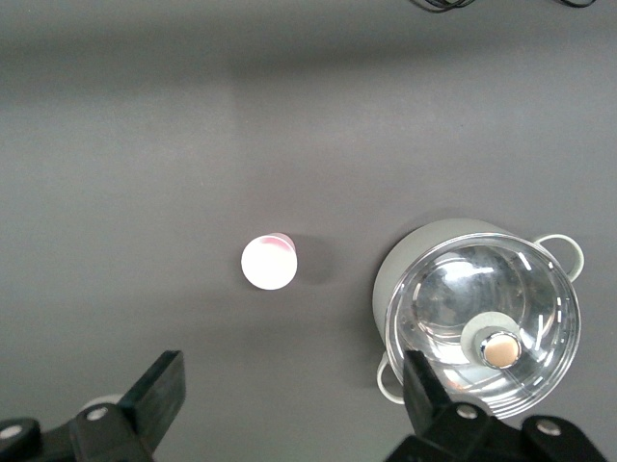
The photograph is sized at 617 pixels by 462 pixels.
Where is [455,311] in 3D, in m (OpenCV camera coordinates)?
(0.223, 0.122, 0.575)

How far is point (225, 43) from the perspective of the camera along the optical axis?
0.557 meters

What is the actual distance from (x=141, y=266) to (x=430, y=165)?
49.1 centimetres

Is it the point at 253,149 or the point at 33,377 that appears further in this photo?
the point at 33,377

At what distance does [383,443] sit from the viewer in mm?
642

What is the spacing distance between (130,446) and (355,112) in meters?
0.544

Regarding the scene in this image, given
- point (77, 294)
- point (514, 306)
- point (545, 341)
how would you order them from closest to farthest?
point (545, 341), point (514, 306), point (77, 294)

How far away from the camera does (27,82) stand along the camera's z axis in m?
0.576

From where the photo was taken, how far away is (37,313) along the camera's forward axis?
63.0 centimetres

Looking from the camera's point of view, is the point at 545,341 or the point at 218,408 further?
the point at 218,408

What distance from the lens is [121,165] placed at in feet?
1.934

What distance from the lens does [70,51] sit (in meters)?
0.567

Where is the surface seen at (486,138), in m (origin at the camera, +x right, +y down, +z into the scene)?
(0.266, -0.143, 0.562)

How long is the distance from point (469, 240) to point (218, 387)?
0.473 metres

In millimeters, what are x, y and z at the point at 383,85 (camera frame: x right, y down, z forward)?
(108, -221, 557)

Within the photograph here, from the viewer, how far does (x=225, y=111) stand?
0.571 meters

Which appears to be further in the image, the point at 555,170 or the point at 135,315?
the point at 135,315

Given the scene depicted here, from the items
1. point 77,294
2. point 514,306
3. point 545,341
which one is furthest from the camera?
point 77,294

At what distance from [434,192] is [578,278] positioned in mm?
272

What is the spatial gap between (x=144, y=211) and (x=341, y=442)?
51.6cm

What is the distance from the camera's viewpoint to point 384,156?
0.572 meters

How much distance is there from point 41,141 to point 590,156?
853 millimetres

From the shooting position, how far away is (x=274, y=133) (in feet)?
1.881
